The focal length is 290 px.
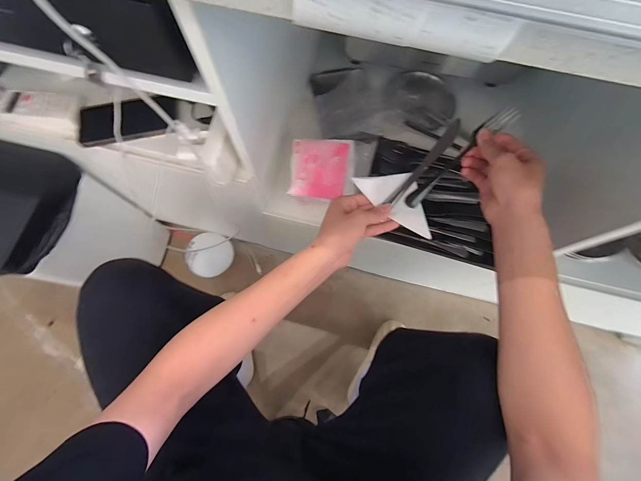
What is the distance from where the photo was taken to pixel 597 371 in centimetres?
82.9

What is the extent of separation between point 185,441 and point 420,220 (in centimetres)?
43.0

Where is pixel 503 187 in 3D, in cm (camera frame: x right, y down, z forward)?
(22.6, -6.5, 35.6)

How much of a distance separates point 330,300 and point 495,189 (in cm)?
60.4

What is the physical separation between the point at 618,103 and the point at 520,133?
7.49 inches

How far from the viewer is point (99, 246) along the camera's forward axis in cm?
77.0

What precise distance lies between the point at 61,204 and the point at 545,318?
0.791 m

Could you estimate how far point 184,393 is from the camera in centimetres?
32.8

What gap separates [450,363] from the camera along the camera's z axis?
16.09 inches

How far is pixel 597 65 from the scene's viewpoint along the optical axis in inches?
6.82

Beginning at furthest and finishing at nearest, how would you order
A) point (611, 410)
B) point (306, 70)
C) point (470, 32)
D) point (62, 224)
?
point (611, 410) > point (306, 70) > point (62, 224) > point (470, 32)

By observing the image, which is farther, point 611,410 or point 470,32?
point 611,410

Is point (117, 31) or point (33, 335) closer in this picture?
point (117, 31)

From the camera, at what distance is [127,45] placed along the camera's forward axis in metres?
0.285

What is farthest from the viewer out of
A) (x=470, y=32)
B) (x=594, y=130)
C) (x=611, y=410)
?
(x=611, y=410)

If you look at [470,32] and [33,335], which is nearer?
[470,32]

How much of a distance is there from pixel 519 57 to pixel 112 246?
37.18 inches

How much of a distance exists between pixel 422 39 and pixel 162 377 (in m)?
0.389

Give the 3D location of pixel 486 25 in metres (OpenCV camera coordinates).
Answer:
(0.095, -0.123, 0.166)

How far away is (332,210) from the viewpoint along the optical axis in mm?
417

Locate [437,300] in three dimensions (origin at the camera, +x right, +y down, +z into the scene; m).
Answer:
(0.359, 0.183, 0.885)

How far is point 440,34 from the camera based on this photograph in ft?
0.575

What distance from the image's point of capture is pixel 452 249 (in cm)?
56.8
